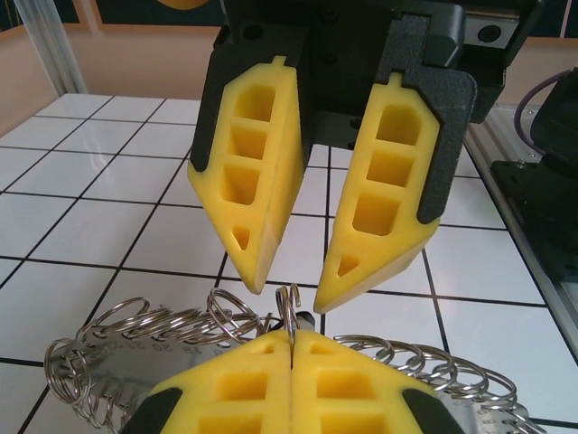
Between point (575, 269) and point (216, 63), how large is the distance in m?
0.39

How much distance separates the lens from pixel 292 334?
0.288 ft

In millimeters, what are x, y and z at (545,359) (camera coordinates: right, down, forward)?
(204, 111, 280)

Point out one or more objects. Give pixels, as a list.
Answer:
- keyring (135,334)

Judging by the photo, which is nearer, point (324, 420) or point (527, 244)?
point (324, 420)

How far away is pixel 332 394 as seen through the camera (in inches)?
2.91

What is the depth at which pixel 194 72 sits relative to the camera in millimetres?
670

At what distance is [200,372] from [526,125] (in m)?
0.68

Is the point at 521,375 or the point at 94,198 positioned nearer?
the point at 521,375

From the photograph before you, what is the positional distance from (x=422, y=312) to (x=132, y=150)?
43.7 centimetres

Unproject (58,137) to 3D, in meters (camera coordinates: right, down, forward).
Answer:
(-0.351, -0.124, 0.542)

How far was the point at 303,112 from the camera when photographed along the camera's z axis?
4.79 inches

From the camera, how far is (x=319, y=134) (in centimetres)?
15.1

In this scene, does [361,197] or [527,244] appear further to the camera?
[527,244]

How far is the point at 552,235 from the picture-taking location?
37.3 cm

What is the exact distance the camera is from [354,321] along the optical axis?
30.6 centimetres

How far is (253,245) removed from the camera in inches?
3.83

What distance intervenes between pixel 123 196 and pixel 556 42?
696 millimetres
